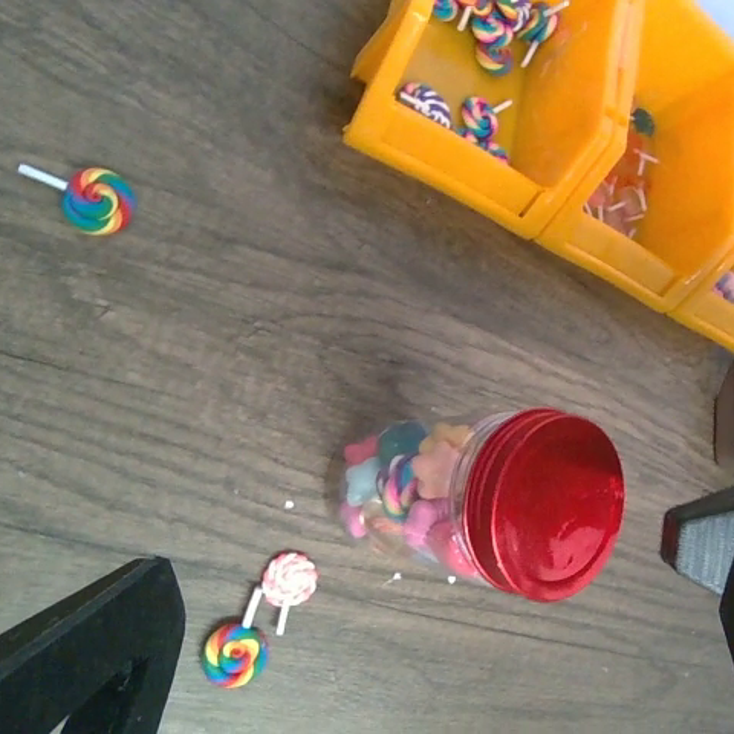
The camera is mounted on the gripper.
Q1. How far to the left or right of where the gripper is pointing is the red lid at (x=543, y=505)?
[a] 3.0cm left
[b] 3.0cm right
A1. b

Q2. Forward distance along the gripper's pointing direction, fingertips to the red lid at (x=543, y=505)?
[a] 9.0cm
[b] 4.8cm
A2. a

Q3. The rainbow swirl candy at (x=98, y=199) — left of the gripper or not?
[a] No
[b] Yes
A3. b

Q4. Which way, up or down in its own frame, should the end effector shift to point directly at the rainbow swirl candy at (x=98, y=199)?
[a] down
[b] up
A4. b

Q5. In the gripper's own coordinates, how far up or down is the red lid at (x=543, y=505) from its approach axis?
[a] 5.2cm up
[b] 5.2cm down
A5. b

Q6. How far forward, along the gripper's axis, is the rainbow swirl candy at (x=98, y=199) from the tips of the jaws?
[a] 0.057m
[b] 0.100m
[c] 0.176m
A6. c

